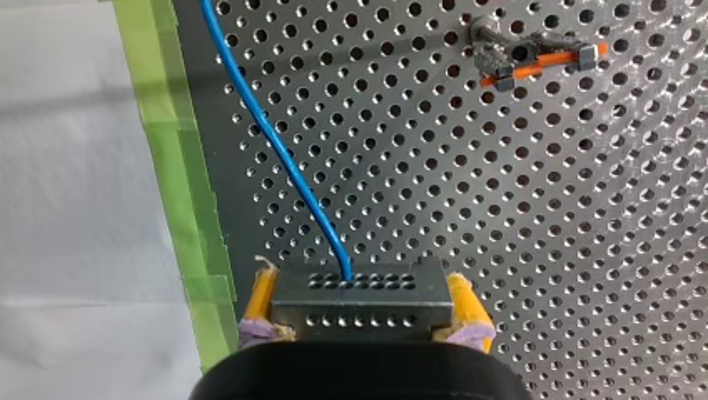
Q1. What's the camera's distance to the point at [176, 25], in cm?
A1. Roughly 33.2cm.

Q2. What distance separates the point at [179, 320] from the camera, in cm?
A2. Around 43.1cm.

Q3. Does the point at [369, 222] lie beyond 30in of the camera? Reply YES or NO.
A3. NO.

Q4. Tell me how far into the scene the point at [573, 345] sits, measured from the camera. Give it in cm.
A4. It's 39.4cm away.

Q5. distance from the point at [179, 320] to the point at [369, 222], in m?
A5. Around 0.192m, point to point.

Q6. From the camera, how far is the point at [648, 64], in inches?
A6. Somewhere near 12.1in.

